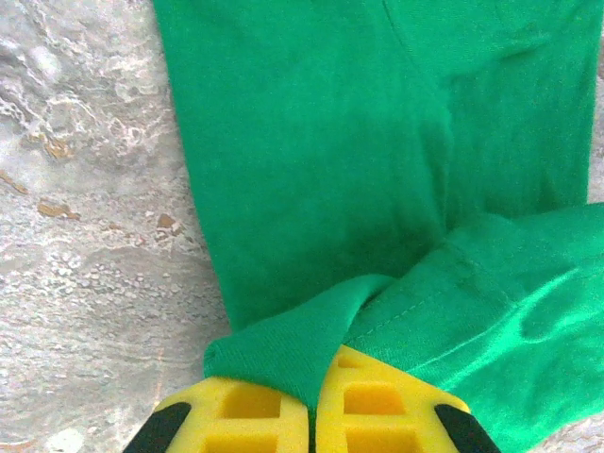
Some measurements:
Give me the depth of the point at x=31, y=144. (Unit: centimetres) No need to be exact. 11 centimetres.
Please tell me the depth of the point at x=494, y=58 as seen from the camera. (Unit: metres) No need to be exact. 0.18 metres.
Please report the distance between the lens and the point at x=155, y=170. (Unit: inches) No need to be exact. 5 inches.
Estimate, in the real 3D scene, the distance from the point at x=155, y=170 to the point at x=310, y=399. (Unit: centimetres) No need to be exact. 10 centimetres.
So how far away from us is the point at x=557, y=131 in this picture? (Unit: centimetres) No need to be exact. 20 centimetres.
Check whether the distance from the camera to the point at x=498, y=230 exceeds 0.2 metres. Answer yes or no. No.
